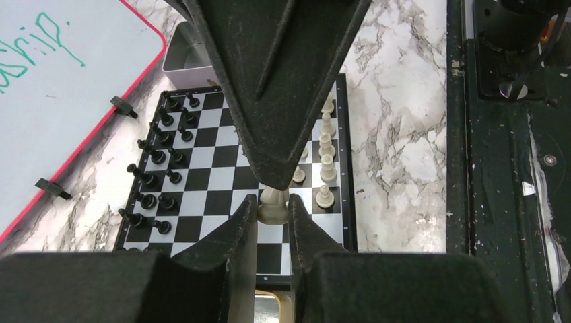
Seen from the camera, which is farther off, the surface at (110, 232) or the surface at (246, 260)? The surface at (110, 232)
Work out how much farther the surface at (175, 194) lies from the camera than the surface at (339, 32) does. 259 millimeters
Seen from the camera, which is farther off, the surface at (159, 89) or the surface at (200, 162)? The surface at (159, 89)
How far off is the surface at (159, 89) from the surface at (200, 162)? 189 millimeters
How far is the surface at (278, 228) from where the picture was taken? 319 millimeters
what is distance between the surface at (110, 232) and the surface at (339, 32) 389 millimeters
